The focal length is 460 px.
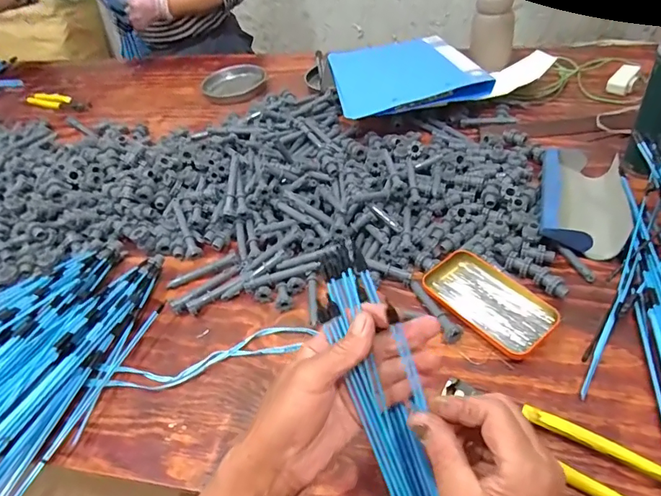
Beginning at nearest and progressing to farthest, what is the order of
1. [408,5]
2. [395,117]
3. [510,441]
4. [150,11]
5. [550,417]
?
1. [510,441]
2. [550,417]
3. [395,117]
4. [150,11]
5. [408,5]

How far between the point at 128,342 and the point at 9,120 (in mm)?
824

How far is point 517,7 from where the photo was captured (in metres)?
1.933

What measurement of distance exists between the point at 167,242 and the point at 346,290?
1.349ft

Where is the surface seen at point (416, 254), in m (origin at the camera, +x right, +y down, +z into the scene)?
(0.107, 0.008, 0.564)

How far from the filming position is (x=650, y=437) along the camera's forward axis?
1.284ft

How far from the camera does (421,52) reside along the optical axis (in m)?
0.874

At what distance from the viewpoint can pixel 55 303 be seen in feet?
1.820

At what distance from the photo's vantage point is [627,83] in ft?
2.562

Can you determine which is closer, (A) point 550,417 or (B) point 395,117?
(A) point 550,417

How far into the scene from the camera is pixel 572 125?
0.739m

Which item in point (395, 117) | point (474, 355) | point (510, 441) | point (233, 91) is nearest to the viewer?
point (510, 441)

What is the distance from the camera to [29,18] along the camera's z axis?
6.853 ft

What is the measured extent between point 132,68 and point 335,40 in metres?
1.140

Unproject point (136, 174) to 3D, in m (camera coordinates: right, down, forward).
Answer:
(-0.299, -0.115, 0.755)

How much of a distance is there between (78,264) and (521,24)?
2.010 m

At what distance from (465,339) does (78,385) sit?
42.2cm

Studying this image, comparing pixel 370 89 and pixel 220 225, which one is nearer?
pixel 220 225

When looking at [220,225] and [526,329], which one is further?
[220,225]

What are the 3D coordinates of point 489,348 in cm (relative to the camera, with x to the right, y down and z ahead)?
(17.0, 10.8, 48.2)

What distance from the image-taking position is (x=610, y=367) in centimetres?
44.2

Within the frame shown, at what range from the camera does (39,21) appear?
2.139 meters

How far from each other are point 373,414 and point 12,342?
409 mm
